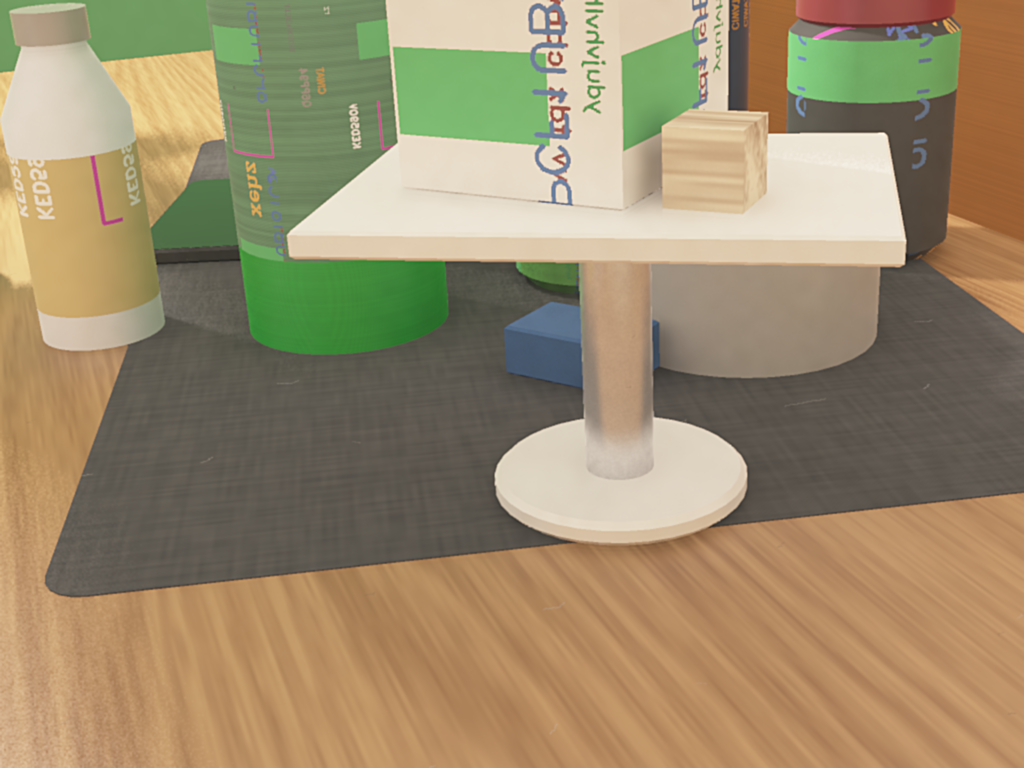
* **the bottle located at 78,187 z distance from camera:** 565 mm
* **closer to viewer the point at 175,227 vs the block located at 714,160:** the block located at 714,160
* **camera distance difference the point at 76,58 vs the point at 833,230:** 213 mm
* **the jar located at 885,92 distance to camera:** 605 mm
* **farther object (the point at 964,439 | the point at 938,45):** the point at 938,45
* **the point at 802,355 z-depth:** 523 mm
